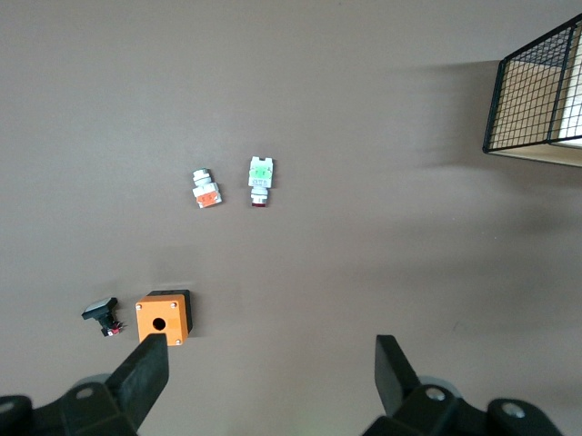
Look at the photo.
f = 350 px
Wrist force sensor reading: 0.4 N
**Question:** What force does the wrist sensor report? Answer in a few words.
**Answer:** 0.4 N

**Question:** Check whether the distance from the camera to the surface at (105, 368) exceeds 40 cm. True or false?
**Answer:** true

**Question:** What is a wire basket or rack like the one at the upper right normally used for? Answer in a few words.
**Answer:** Holding or storing things

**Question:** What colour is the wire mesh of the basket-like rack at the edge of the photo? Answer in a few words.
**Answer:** Black

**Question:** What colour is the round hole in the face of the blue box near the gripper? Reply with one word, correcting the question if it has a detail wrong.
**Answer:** Orange

